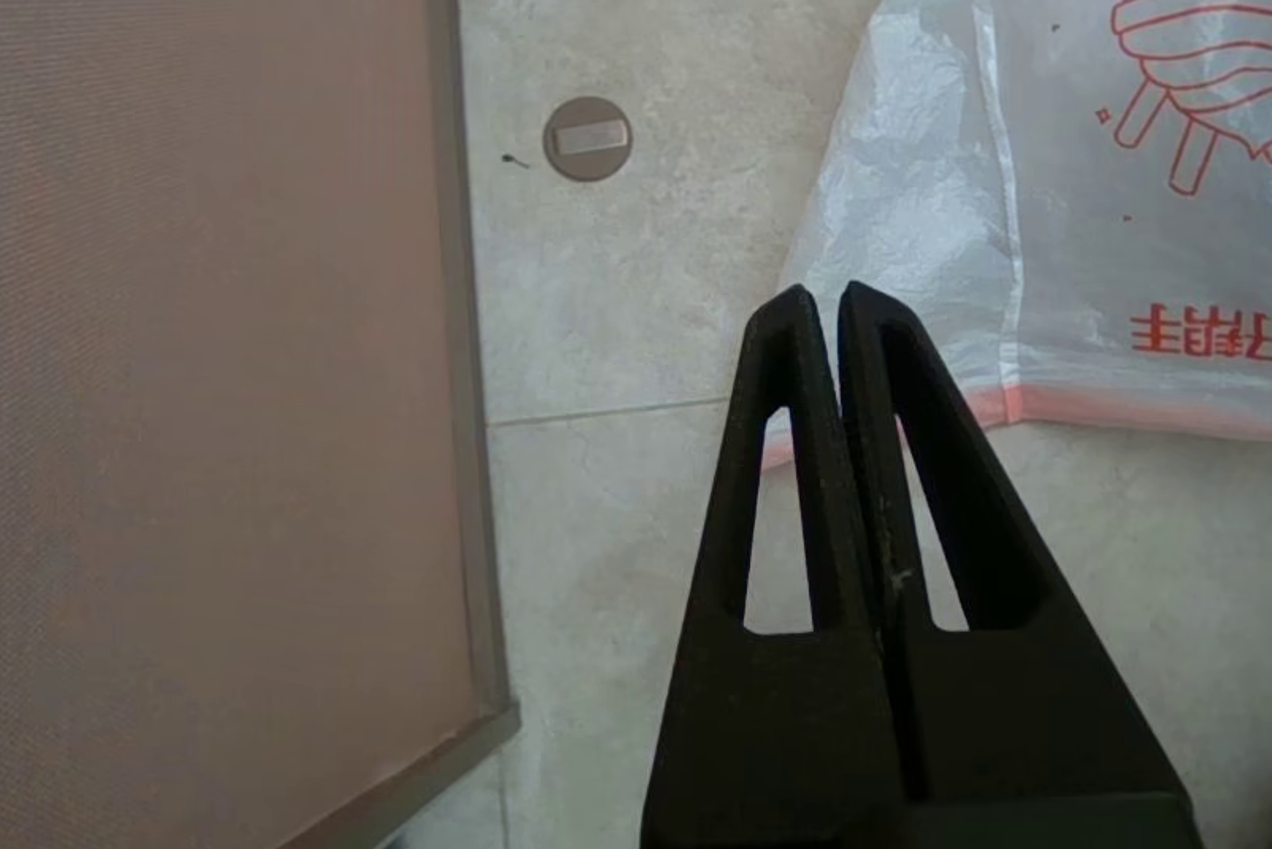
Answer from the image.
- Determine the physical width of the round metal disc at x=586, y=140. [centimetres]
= 6
